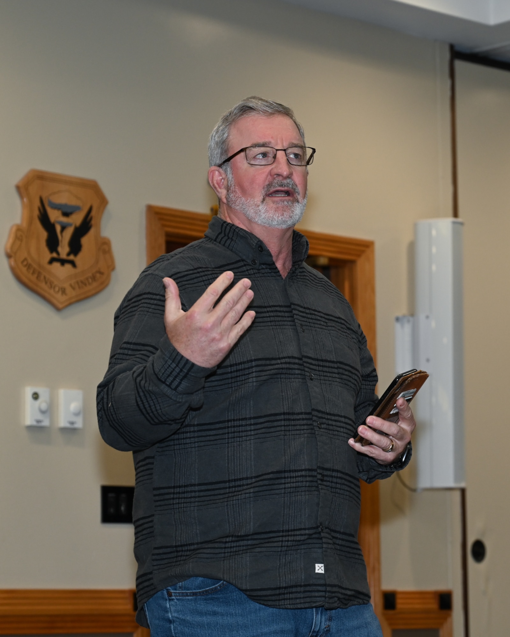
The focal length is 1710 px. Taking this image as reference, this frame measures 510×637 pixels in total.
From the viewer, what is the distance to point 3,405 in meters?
5.64

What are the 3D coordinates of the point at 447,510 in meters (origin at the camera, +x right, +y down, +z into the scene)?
(0.85, 0.85, 7.57)

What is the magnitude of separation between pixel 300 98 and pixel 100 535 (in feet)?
7.50

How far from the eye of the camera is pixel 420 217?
25.6 ft

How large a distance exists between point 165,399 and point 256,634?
1.56 feet

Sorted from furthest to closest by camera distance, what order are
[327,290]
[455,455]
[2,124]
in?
1. [455,455]
2. [2,124]
3. [327,290]

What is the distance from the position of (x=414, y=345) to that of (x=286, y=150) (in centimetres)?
353

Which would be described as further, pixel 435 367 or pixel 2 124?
pixel 435 367

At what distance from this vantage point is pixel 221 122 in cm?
422

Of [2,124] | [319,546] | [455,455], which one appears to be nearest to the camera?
[319,546]

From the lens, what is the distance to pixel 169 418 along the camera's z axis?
3.07m

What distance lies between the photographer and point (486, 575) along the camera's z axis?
762 cm

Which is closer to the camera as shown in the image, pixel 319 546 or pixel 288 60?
pixel 319 546

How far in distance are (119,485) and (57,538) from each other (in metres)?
0.41

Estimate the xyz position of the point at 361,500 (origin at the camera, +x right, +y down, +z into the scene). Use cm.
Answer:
(44, 76, 707)

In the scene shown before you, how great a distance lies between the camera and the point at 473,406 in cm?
773

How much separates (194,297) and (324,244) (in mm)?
3746

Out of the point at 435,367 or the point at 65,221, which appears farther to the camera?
the point at 435,367

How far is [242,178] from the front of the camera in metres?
4.03

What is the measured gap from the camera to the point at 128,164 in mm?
6379

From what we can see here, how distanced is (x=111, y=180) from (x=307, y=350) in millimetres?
2816

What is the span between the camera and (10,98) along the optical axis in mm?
5893

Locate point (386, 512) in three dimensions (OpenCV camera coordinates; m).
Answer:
(0.56, 0.83, 7.29)
